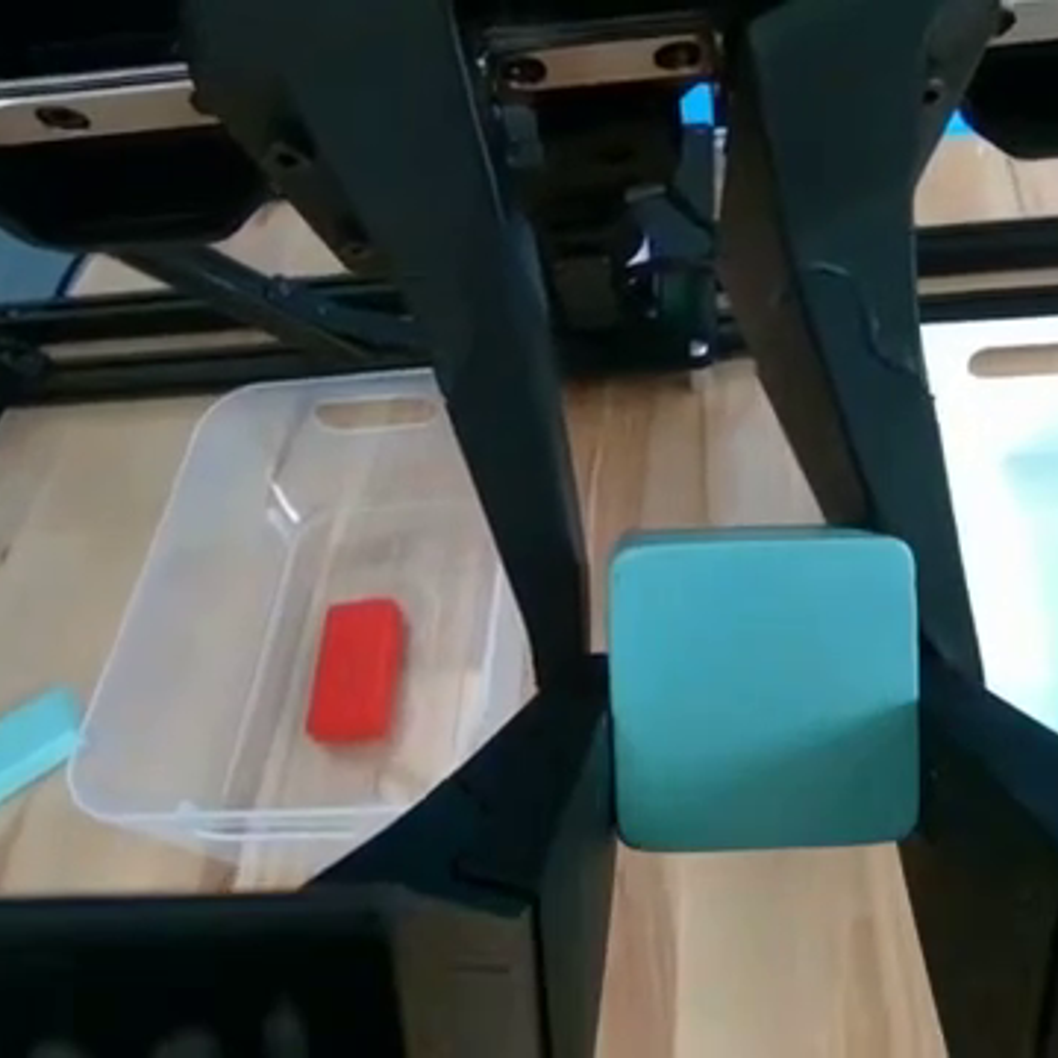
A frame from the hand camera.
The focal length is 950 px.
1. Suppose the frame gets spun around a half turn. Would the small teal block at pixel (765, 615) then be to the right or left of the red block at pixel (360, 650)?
left
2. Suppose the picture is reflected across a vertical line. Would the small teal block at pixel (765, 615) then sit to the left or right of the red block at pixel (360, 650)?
left
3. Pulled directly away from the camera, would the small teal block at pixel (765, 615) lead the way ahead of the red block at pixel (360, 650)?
no
